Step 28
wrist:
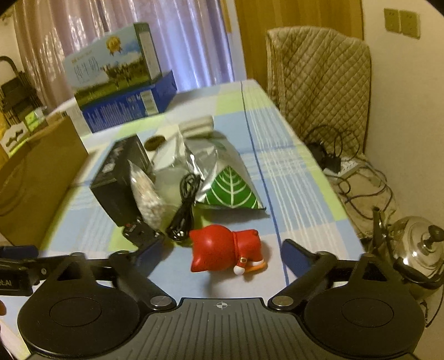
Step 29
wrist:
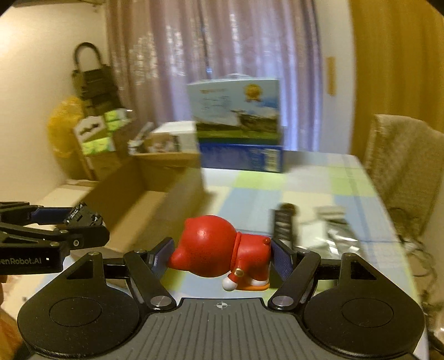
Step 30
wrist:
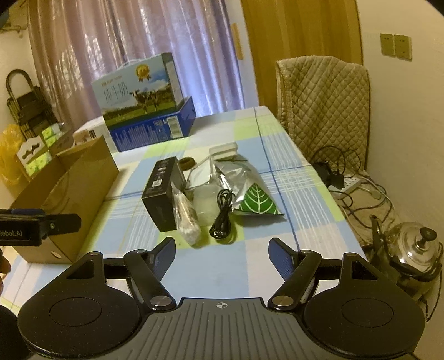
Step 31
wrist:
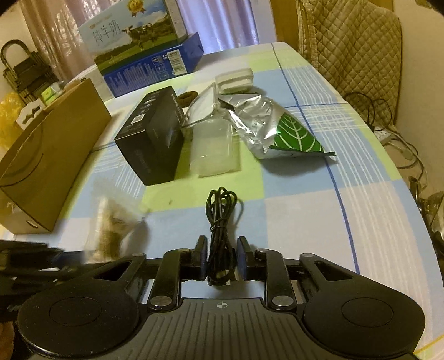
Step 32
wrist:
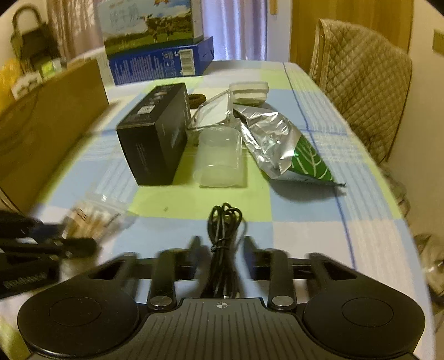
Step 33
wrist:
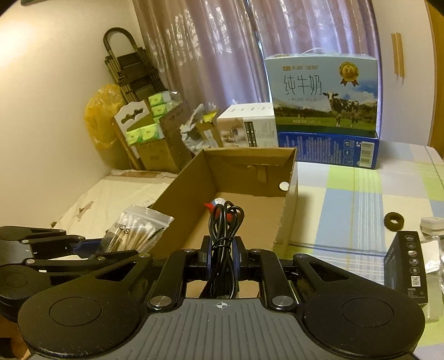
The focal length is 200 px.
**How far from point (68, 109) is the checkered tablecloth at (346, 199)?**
~68.6 in

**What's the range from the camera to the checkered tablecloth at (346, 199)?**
The checkered tablecloth at (346, 199) sits about 16.1 in away.

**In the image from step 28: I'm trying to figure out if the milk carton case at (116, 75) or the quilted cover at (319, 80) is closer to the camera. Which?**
Looks like the milk carton case.

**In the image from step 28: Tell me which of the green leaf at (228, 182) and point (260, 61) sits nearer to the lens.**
The closer one is the green leaf at (228, 182).

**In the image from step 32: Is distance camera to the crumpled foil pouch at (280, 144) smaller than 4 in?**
no

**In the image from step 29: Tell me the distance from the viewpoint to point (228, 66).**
Around 55.2 in.

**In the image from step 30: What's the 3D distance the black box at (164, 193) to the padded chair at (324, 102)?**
About 28.6 in, straight-line.

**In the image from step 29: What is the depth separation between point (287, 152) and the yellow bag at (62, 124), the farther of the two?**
Approximately 16.2 in.

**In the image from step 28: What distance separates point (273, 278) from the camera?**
It's roughly 7.5 in from the lens.

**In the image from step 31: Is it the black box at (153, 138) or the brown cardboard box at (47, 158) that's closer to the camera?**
The black box, it seems.

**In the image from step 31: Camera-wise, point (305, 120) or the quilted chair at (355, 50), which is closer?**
The nearer one is point (305, 120).

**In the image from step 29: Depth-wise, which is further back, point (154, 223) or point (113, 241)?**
I think point (113, 241).

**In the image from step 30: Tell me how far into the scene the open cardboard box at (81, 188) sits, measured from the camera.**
The open cardboard box at (81, 188) sits about 15.3 in away.

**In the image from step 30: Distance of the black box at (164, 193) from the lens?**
It's 12.3 in away.

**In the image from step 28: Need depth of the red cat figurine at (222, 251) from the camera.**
I'd say 7.3 in.

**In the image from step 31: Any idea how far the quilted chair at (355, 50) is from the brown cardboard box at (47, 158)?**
I'd say 35.2 in.

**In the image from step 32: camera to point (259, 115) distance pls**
About 10.1 in.

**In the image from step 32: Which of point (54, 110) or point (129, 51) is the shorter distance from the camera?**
That's point (54, 110).

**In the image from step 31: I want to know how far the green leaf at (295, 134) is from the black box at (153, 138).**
Approximately 6.1 in.

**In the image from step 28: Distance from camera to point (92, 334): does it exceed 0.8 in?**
yes

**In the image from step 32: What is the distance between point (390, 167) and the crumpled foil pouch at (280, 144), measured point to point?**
I get 32.1 in.

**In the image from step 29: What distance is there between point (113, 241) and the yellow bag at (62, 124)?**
Best guess: 53.0 in.

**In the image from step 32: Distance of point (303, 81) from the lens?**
Estimated at 17.9 in.

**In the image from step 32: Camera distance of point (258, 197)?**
It's 8.3 in away.

